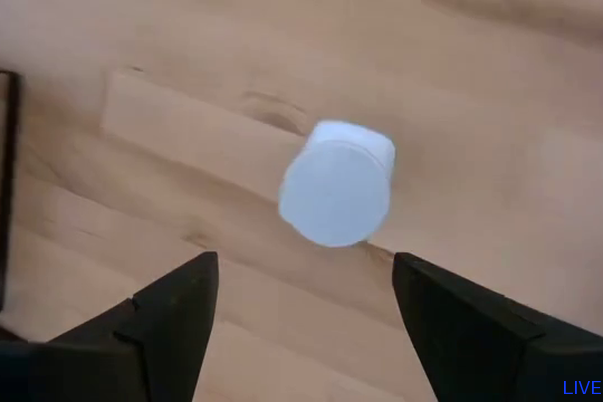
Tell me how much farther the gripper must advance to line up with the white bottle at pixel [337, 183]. I'd say 1.1 inches.
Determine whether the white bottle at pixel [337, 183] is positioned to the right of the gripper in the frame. yep
